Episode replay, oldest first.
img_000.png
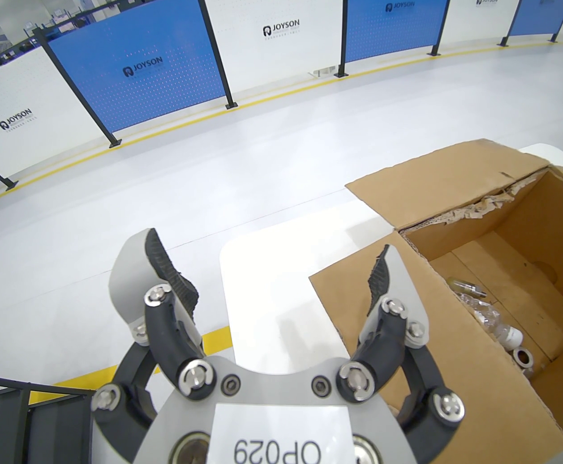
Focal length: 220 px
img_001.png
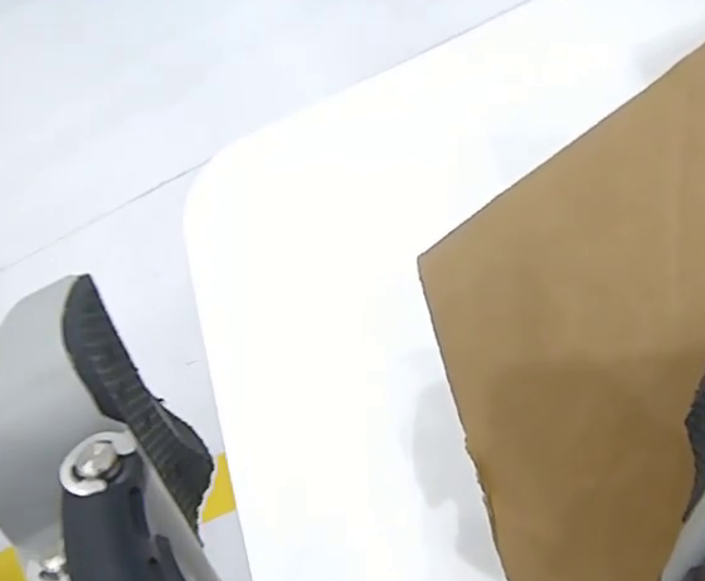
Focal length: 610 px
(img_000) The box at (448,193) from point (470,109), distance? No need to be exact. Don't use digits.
Eight feet
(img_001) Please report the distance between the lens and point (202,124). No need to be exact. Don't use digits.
Four feet
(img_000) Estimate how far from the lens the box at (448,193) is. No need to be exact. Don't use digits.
One foot
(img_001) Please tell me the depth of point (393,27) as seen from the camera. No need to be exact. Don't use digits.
Four feet
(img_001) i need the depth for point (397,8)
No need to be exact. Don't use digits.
Four feet
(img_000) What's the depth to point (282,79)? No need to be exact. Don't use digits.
Eight feet
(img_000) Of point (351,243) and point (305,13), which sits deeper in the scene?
Point (305,13)
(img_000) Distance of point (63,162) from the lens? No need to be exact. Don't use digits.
Seven feet
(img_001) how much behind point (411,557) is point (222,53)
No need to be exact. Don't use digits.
Four feet
